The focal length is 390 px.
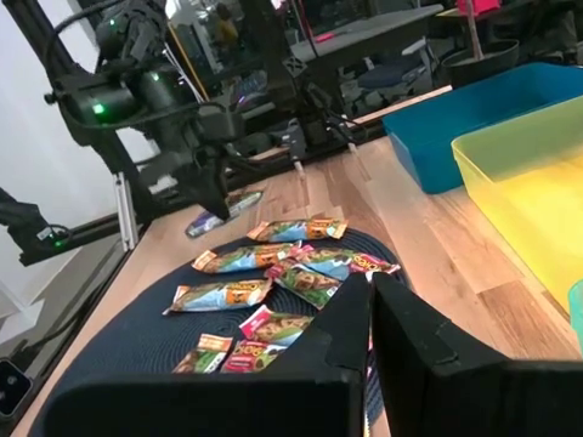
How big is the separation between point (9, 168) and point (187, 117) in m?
2.931

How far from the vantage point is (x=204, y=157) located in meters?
0.507

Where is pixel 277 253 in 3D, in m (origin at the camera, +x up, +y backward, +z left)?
(-0.041, -0.472, 0.015)

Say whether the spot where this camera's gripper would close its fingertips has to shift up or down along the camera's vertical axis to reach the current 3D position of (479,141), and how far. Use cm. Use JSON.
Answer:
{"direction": "up", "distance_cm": 10.7}

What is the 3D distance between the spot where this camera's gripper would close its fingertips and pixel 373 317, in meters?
0.024

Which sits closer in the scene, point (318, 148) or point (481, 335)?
point (481, 335)

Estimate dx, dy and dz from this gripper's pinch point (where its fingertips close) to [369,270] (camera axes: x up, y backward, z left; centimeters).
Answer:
(-3.0, -25.7, -5.3)

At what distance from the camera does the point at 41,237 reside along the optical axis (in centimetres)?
85.3

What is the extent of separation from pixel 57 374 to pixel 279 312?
265 mm

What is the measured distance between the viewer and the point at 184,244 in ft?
2.123

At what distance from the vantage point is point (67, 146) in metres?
3.210

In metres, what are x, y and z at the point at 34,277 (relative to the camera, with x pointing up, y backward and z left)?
(-0.424, -2.976, 1.834)

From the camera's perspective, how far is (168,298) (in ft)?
1.633

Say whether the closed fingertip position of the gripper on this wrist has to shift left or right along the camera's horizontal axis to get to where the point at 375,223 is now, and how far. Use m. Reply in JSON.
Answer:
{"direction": "right", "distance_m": 0.083}

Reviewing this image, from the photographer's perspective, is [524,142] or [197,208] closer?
[524,142]

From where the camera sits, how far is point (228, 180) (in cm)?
79.4

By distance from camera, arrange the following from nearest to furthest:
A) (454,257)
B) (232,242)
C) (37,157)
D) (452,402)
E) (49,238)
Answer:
(452,402)
(454,257)
(232,242)
(49,238)
(37,157)

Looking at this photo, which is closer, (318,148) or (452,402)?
(452,402)

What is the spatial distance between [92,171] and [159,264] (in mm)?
3135

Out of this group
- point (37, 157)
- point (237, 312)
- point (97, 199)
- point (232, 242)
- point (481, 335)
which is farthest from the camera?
point (97, 199)

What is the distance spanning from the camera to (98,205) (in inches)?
132.72

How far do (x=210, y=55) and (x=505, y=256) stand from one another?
3.540m

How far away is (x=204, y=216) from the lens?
0.694 m

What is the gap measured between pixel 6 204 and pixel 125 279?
1.233 feet

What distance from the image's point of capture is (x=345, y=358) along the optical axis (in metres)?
0.059

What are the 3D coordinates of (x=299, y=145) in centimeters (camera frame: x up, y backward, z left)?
(14.1, -75.8, -1.7)

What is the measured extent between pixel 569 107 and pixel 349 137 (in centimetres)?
38.1
